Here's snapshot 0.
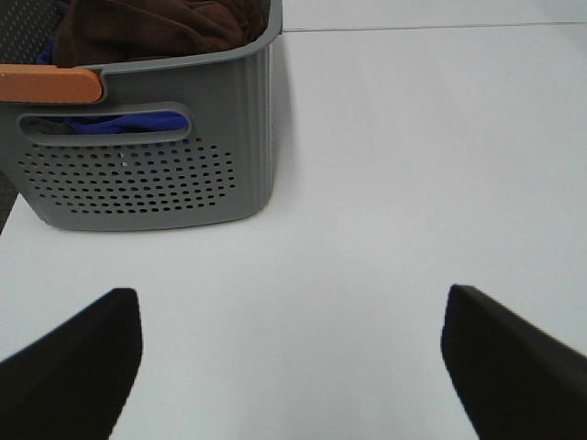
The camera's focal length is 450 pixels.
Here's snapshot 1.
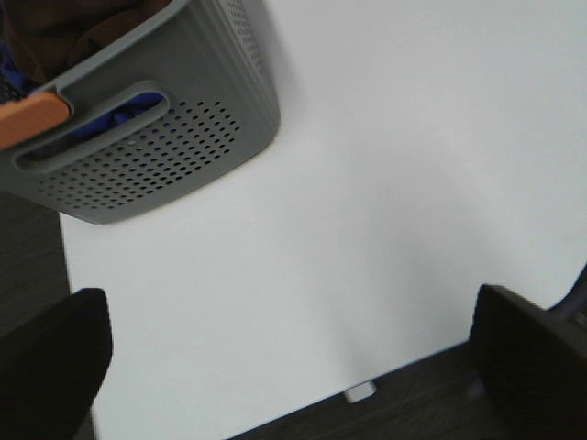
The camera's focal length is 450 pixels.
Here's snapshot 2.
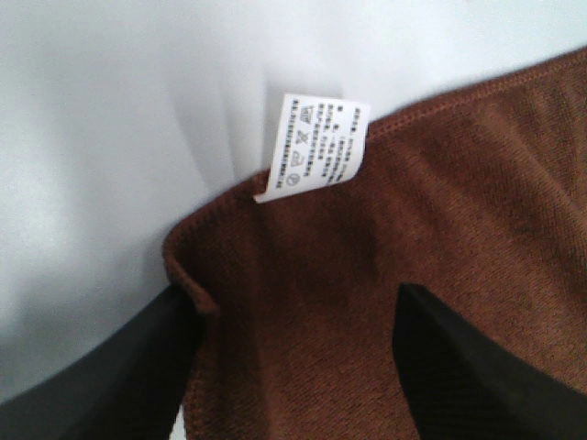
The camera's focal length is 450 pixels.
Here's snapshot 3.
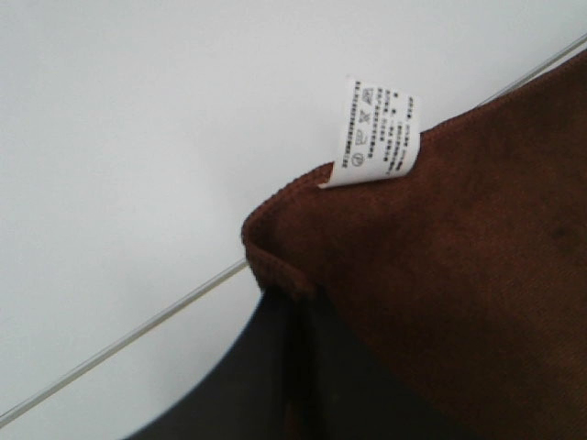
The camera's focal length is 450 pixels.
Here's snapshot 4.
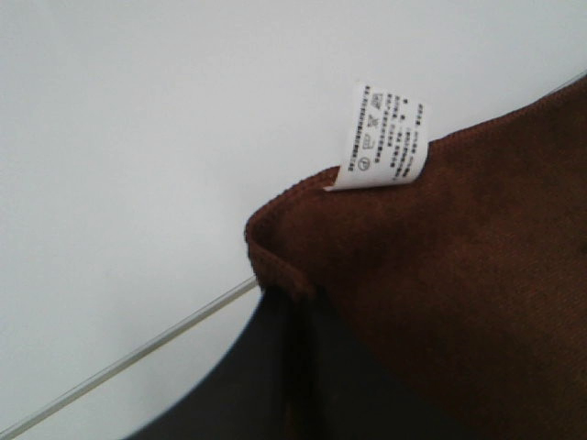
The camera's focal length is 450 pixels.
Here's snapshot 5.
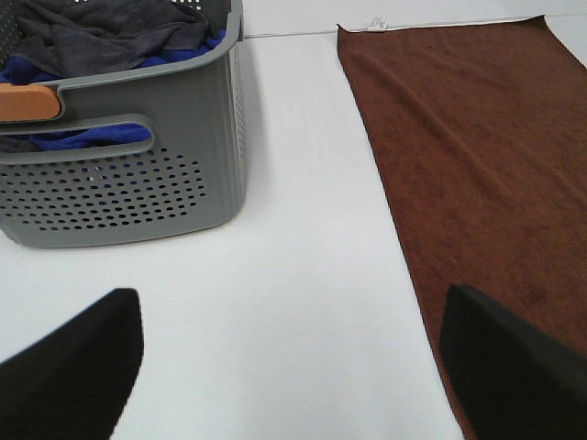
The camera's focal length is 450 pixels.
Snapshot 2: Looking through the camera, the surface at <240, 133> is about 123 mm away.
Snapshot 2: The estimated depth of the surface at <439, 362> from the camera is 92 mm.
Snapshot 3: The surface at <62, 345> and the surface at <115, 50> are 228 mm apart.
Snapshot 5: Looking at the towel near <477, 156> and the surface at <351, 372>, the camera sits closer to the surface at <351, 372>.
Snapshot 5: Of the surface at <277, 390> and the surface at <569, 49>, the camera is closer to the surface at <277, 390>.
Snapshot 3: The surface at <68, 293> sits 256 mm from the camera.
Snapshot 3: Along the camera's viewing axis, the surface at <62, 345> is 240 mm out.
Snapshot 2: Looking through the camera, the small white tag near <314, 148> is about 112 mm away.
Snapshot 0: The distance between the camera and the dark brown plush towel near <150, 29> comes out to 437 mm.
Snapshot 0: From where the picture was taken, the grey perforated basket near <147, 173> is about 375 mm away.
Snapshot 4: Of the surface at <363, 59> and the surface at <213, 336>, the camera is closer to the surface at <213, 336>.
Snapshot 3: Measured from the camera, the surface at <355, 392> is 71 mm away.
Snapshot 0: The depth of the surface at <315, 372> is 353 mm.
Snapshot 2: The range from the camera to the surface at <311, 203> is 130 mm.
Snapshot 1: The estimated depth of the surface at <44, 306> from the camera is 1447 mm.
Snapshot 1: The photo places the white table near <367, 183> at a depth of 399 mm.
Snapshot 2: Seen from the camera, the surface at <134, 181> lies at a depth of 115 mm.
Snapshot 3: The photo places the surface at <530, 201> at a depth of 217 mm.
